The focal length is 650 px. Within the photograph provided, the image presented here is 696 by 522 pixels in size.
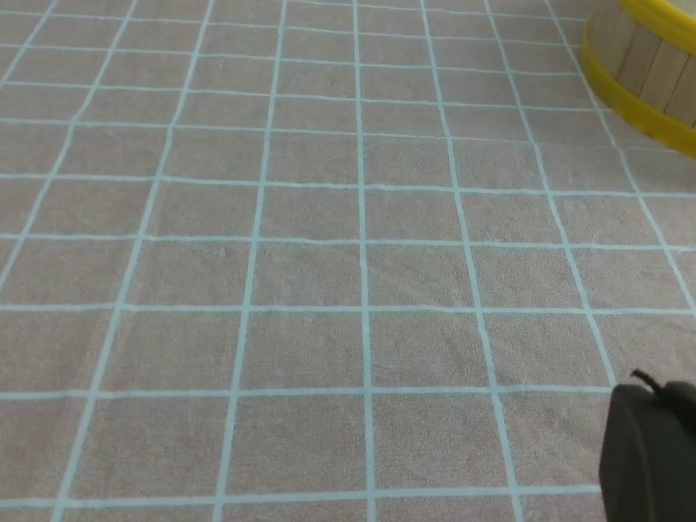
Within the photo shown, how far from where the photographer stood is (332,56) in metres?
0.418

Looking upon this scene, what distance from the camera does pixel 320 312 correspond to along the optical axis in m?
0.267

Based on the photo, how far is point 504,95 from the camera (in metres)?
0.399

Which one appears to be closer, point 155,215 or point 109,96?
point 155,215

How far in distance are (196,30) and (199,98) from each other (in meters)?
0.080

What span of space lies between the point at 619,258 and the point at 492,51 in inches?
7.83

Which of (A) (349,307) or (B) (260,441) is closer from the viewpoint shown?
(B) (260,441)

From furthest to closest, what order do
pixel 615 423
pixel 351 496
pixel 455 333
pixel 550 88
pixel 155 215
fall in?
1. pixel 550 88
2. pixel 155 215
3. pixel 455 333
4. pixel 351 496
5. pixel 615 423

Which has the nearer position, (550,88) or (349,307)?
(349,307)

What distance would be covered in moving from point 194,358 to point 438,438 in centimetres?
9.5

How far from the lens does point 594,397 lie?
0.244 metres

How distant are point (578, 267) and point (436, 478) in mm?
128

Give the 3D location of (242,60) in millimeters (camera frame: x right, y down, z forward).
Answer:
(-64, -122, 407)

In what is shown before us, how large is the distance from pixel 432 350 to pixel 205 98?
0.205m

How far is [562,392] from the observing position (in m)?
0.245

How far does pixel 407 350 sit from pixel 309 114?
0.552ft

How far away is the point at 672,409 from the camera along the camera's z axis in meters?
0.101

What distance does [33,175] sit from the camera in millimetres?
318

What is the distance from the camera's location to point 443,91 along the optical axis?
39.7 centimetres

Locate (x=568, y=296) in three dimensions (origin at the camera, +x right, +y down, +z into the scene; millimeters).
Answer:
(97, 15, 281)

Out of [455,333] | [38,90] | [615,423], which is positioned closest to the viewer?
[615,423]

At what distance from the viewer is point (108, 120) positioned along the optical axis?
0.353 m

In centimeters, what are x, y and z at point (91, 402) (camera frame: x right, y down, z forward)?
(-8.8, 4.9, 23.3)
